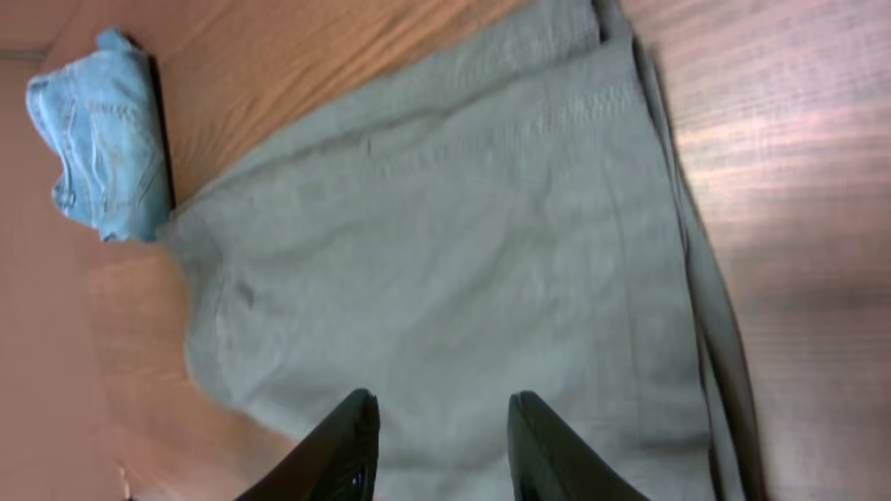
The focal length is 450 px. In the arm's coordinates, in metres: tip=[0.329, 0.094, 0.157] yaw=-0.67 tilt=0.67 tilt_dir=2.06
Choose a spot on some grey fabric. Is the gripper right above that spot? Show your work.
Grey fabric: pixel (443, 252)
Going straight down, the gripper lands at: (636, 271)
Error right in the image: about -0.122 m
Error up in the image: about -0.005 m, ignoring height (the point only appears above the landing spot because of the viewpoint)
Image right, in the arm's axes = (cos(yaw), sin(yaw)) = (cos(-0.67), sin(-0.67)) = (0.784, -0.621)
Image up, in the arm's axes = (-sin(yaw), cos(yaw)) = (0.621, 0.784)
Move = error right * image right + error up * image up = -0.122 * (0.784, -0.621) + (-0.005) * (0.621, 0.784) = (-0.099, 0.072) m
New position = tip + move = (0.329, 0.094) + (-0.099, 0.072) = (0.230, 0.166) m
Distance to move = sqrt((-0.099)^2 + 0.072^2) = 0.122 m
Lined up (within 0.02 m)? 0.122 >= 0.02, so no
